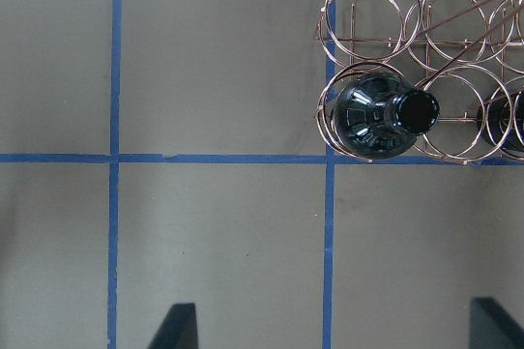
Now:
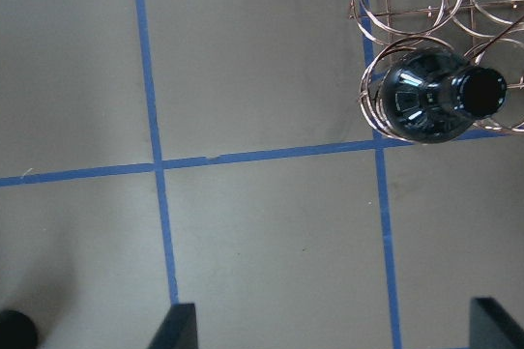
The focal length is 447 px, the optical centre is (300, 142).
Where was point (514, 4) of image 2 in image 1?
[465, 45]
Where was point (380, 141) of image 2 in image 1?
[332, 157]
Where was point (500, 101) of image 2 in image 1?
[432, 121]
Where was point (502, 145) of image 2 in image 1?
[441, 172]
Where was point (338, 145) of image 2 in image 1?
[292, 157]
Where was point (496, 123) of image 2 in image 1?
[437, 150]
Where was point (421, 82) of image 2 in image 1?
[369, 101]
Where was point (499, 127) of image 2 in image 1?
[439, 154]
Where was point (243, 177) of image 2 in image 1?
[196, 178]
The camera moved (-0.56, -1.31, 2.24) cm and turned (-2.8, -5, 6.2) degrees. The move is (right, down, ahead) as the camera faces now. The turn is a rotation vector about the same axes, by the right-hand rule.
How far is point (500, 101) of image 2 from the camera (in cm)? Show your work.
Match in image 1: (432, 121)
Lens distortion: small
With the camera's turn undone = (432, 121) rotated by (2.8, 5, -6.2) degrees = (472, 81)
Disparity in x = 472 - 500 = -28 px
Pixels from centre = 472 - 300 = 172 px
Depth = (focal length · move right - pixels from centre · move ahead) / disparity = (447 · (-0.56) - 172 · 2.24) / (-28) = (-250.32 - 385.28) / (-28) = -635.6 / (-28) = 22.7 cm
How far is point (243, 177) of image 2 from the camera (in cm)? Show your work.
Match in image 1: (196, 178)
Lens distortion: small
With the camera's turn undone = (196, 178) rotated by (2.8, 5, -6.2) degrees = (240, 164)
Disparity in y = 164 - 177 = -13 px
Pixels from centre = 164 - 142 = 22 px
Depth = (focal length · move down - pixels from centre · move ahead) / disparity = (447 · (-1.31) - 22 · 2.24) / (-13) = (-585.57 - 49.28) / (-13) = -634.85 / (-13) = 48.8 cm
